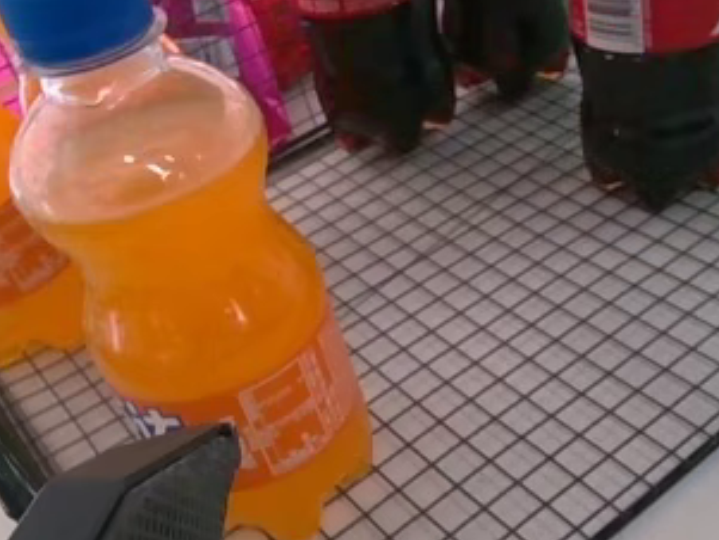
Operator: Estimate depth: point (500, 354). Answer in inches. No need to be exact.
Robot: 12
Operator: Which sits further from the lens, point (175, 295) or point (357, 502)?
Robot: point (357, 502)
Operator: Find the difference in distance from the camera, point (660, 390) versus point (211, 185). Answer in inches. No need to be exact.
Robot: 3
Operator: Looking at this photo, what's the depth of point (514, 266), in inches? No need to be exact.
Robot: 14
